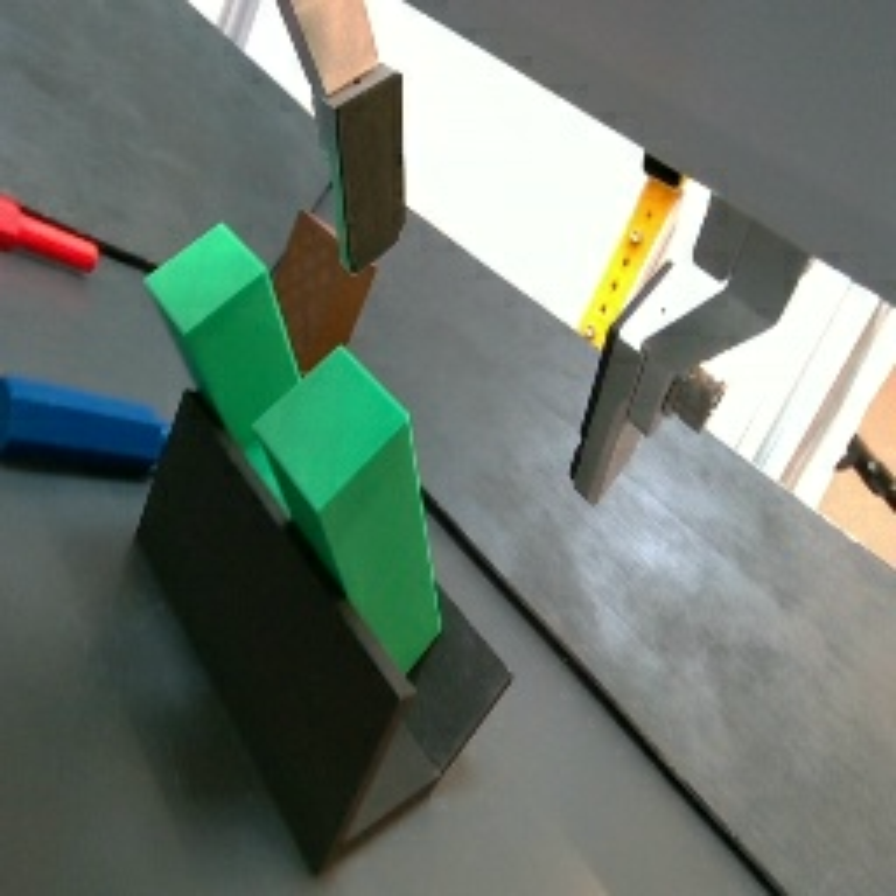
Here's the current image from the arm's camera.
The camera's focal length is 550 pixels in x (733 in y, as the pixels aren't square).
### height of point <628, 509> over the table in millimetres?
Its height is 78 mm.

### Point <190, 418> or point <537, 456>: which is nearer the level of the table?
Point <190, 418> is lower.

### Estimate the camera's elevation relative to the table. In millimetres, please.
It's 122 mm up.

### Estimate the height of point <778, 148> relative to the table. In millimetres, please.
Its height is 149 mm.

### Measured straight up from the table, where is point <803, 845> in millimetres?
It's 23 mm up.

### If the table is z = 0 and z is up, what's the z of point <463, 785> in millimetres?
It's 0 mm up.

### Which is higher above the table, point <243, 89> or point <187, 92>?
Point <243, 89> is higher.

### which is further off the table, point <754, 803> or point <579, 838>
Point <754, 803> is higher.

